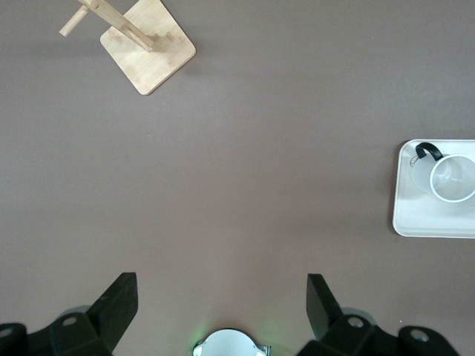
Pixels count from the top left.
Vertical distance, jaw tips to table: 51 centimetres
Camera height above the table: 66 centimetres
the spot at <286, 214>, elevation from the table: 0 centimetres
